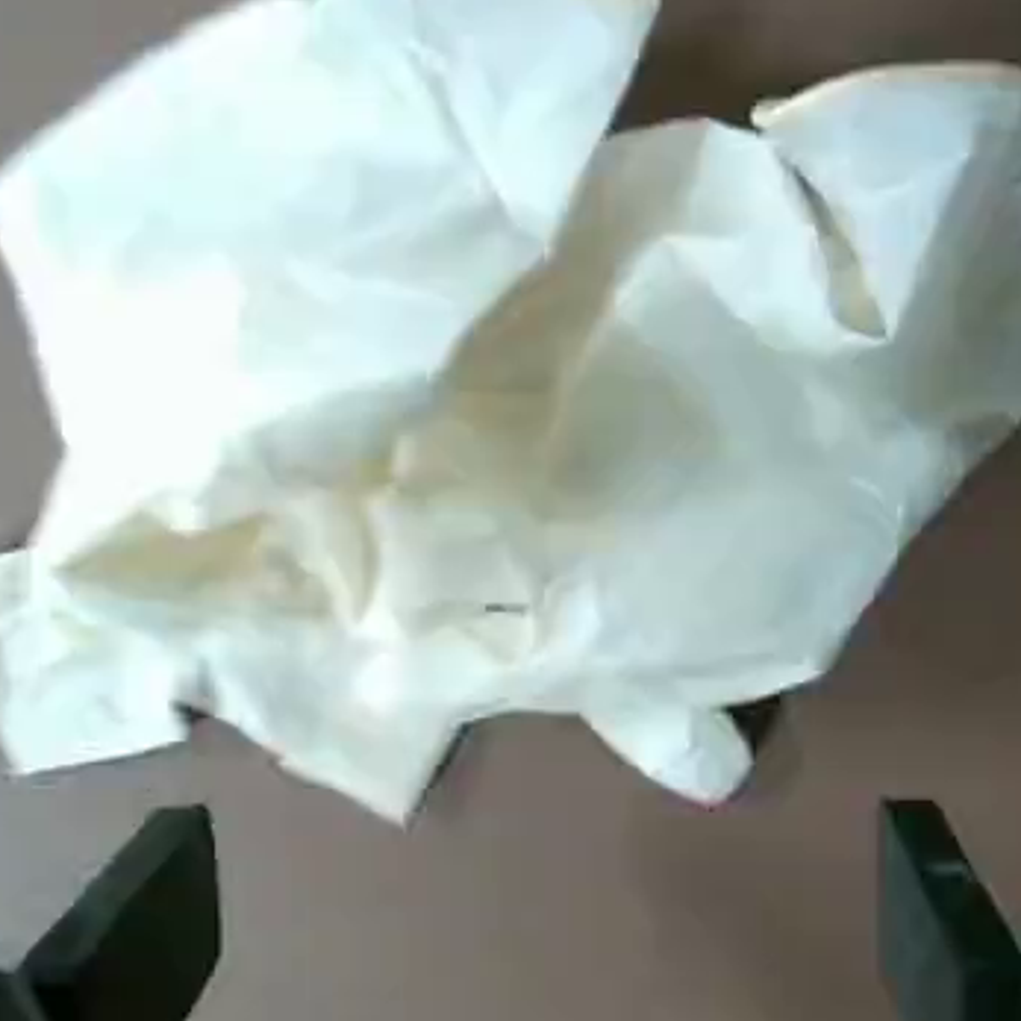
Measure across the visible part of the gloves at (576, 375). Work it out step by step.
Real size ≈ 15.8 cm
Endpoints: (22, 305), (1012, 431)
Size in the image = √((1012 - 22)² + (431 - 305)²) = 998 px
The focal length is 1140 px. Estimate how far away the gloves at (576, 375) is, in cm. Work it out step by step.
Depth = focal length · real size / size in the image = 1140 · 15.8 / 998 = 18.0 cm
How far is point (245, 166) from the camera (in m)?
0.164
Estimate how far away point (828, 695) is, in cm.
20.0
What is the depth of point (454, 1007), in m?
0.203
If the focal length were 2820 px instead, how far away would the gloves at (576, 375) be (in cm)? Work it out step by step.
Depth = focal length · real size / size in the image = 2820 · 15.8 / 998 = 44.6 cm
